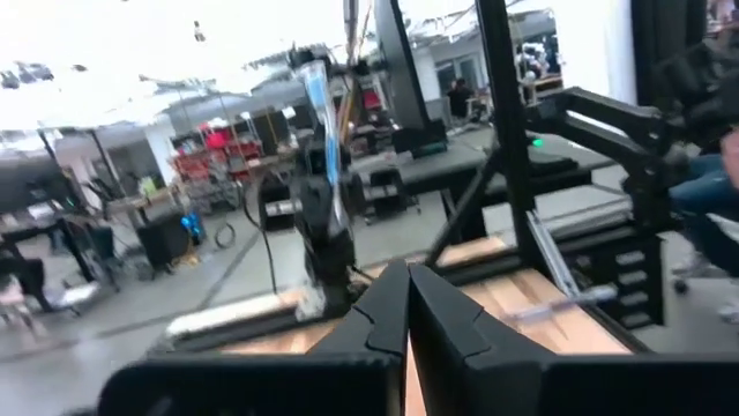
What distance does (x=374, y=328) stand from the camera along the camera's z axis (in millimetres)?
66

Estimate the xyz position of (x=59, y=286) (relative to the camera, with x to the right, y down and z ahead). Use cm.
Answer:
(-318.4, 75.7, 375.9)

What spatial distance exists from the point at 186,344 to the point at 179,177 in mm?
4785

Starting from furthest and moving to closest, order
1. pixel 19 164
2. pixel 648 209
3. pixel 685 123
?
1. pixel 19 164
2. pixel 648 209
3. pixel 685 123

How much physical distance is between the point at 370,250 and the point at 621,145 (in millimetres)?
2664

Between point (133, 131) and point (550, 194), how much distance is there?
16.988ft

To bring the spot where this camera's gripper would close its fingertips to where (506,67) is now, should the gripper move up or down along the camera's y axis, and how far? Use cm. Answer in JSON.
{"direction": "up", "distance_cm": 24.5}

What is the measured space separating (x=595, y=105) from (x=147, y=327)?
323.9 centimetres

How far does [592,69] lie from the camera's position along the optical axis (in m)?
3.432

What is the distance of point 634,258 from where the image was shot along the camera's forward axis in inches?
26.51

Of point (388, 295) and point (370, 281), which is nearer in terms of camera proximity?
point (388, 295)

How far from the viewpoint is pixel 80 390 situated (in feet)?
7.366

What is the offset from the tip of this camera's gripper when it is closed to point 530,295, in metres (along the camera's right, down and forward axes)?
(0.243, 0.115, 0.489)

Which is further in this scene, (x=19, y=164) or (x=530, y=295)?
(x=19, y=164)

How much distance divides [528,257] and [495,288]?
3.52 inches

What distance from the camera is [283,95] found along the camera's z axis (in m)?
4.656

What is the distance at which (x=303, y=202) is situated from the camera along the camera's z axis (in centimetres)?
47.4

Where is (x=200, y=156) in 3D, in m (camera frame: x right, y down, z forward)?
(-2.238, -0.712, 4.835)

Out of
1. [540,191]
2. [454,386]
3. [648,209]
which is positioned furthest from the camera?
[540,191]

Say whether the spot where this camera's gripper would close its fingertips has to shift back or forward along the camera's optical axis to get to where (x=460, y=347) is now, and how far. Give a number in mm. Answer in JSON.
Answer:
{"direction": "back", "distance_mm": 48}

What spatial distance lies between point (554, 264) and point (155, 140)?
5.248 meters

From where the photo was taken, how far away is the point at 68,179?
355.5 centimetres

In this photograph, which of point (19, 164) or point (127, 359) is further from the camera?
point (19, 164)

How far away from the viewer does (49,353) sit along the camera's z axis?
2853 mm

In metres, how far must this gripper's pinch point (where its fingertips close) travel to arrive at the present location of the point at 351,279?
0.642

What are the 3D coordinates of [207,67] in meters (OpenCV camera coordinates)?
(-2.019, -1.753, 4.533)

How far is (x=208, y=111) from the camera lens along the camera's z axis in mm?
4677
